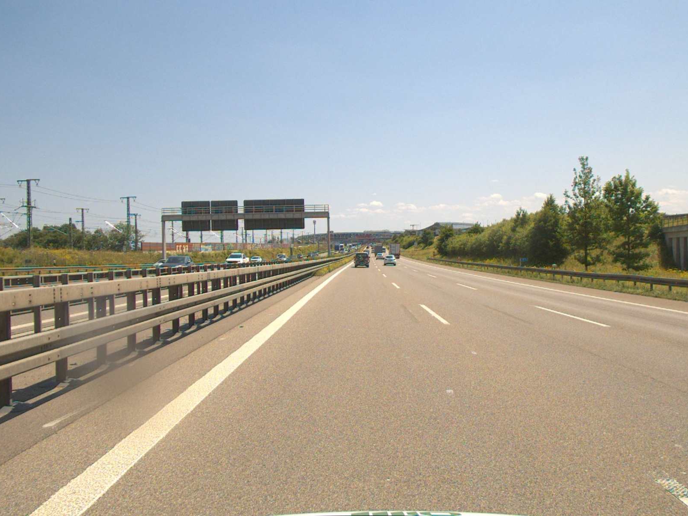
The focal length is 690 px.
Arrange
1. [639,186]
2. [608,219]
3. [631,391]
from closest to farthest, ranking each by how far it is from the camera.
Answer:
1. [631,391]
2. [639,186]
3. [608,219]

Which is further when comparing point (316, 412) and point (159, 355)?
point (159, 355)

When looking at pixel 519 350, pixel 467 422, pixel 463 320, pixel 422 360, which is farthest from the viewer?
pixel 463 320

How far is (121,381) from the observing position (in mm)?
8527

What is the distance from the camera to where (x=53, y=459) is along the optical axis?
530cm

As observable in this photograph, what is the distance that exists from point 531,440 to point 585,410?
1.64 m

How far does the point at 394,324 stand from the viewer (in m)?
16.0

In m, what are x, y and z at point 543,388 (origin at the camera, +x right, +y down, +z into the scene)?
(2.34, 1.45, 8.07)

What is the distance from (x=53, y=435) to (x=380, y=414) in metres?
2.96

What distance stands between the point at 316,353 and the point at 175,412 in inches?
176

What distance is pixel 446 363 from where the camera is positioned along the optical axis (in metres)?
10.1

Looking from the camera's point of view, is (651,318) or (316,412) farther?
(651,318)

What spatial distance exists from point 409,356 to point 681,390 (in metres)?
4.00

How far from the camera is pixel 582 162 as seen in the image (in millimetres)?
62305

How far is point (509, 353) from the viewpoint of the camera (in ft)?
36.4

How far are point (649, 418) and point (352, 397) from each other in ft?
9.95

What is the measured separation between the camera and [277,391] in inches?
310

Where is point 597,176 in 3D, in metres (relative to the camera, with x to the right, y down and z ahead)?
(23.01, -7.03, 62.16)

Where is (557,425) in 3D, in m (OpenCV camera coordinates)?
(1.96, 1.47, 6.30)

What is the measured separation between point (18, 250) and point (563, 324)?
63395 millimetres

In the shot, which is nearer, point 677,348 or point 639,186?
point 677,348

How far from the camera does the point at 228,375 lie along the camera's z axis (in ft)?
29.5

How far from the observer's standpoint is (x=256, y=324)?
622 inches
